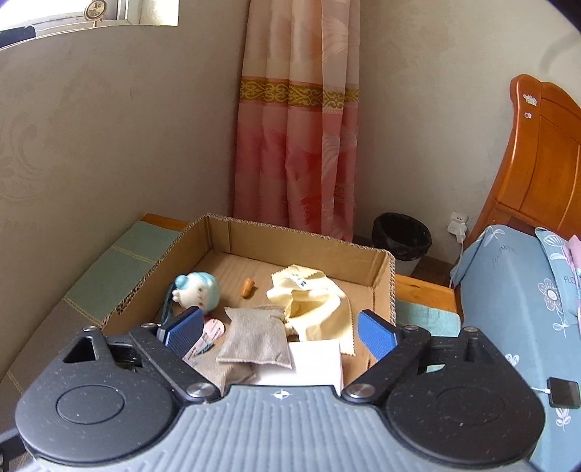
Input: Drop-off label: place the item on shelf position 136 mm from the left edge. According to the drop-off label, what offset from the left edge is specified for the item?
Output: The label specifies an offset of 136 mm from the left edge.
Input: Please tell me whether the pink curtain near (298, 127) or the spot near (198, 291) is farther from the camera.
Output: The pink curtain.
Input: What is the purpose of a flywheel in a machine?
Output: A flywheel stores rotational energy and helps to keep the speed of the machine steady.
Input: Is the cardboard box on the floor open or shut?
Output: The cardboard box is open.
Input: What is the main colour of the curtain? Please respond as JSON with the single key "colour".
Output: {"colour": "pink"}
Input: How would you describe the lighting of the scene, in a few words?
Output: Bright and fairly even.
Input: What is the depth value of the spot at (448, 155) in centimetres?
Output: About 90.4 cm.
